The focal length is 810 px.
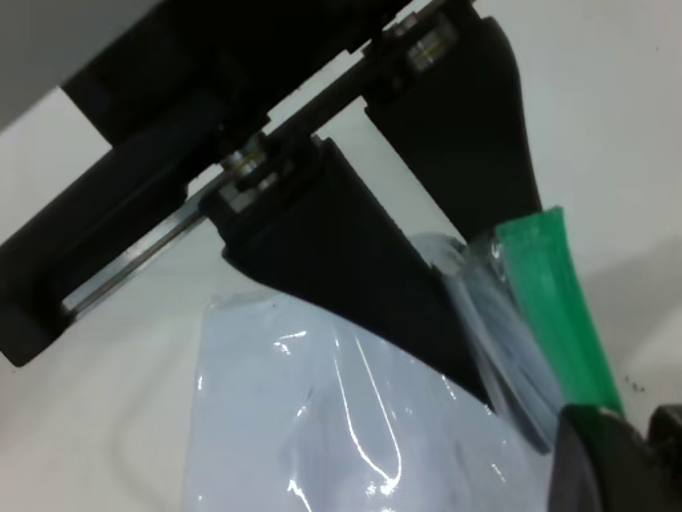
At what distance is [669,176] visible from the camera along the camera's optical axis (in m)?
0.289

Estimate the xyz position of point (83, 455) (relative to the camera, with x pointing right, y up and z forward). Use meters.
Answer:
(-0.103, -0.080, 0.322)

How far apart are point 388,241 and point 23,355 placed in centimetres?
6.8

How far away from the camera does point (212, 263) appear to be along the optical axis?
1.137 ft

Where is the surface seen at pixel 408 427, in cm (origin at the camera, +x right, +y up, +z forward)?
(2.3, -5.8, 27.5)

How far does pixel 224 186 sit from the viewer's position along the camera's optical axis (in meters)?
0.137

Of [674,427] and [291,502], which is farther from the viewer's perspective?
[291,502]

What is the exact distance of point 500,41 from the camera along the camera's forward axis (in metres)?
0.144

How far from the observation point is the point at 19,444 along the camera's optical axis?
33.7cm

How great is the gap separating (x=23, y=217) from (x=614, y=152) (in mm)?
285

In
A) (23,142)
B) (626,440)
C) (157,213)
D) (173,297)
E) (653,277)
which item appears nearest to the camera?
(626,440)

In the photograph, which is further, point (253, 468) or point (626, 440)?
point (253, 468)

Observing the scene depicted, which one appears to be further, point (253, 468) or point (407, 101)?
point (253, 468)

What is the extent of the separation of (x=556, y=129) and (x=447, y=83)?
0.604 feet

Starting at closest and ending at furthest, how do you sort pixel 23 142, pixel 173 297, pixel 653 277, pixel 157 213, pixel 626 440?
pixel 626 440
pixel 157 213
pixel 653 277
pixel 173 297
pixel 23 142

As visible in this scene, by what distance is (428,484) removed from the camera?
0.264 meters

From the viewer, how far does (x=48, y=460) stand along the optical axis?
1.074 feet

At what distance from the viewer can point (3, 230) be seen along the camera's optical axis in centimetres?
41.0

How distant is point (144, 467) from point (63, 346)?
78 millimetres

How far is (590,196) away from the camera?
29.6 cm

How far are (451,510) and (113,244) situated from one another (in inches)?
6.35

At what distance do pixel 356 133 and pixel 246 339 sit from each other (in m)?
0.103

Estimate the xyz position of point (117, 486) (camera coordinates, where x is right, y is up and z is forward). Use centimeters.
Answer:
(-8.5, -8.8, 30.9)
